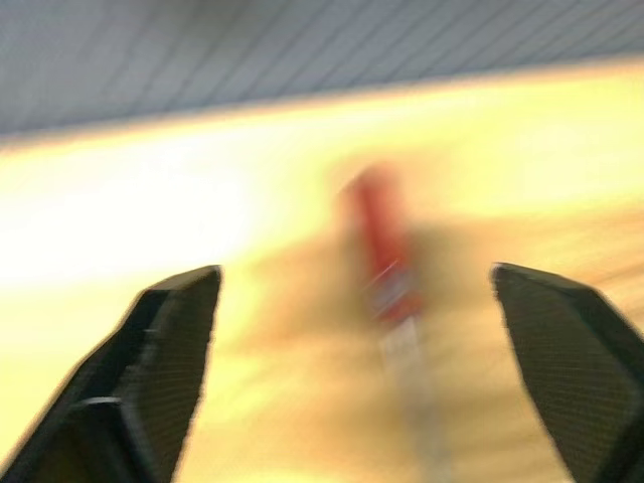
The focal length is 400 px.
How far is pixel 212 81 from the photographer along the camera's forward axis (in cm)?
25.9

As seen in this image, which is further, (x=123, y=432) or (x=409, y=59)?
(x=409, y=59)

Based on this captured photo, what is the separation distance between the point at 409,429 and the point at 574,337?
0.432ft

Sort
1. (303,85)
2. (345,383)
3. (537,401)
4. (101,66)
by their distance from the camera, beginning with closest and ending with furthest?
(537,401)
(345,383)
(101,66)
(303,85)

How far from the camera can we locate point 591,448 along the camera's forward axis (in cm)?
6.7

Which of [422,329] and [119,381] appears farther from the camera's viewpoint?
[422,329]

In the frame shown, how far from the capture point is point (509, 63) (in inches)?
11.21

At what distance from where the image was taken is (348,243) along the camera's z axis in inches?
9.00

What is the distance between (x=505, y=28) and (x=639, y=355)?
0.861 ft

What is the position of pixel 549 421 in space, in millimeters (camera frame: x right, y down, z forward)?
(46, 36, 79)

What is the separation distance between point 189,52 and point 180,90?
29 millimetres

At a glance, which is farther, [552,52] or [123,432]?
[552,52]

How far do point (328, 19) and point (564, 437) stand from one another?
237 mm

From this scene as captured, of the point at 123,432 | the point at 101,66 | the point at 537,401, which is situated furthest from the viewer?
the point at 101,66

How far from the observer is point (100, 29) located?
0.22 meters

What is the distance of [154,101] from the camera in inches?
10.40

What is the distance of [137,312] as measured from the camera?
73 mm

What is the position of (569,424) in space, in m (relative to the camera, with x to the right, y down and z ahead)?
(0.046, 0.034, 0.073)

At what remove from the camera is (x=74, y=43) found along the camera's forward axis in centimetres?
22.2

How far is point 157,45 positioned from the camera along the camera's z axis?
231 millimetres

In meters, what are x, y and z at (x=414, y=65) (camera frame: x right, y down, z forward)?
(0.064, -0.124, 0.274)

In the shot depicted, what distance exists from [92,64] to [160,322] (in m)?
0.23

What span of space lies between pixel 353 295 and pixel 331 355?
3.4 cm
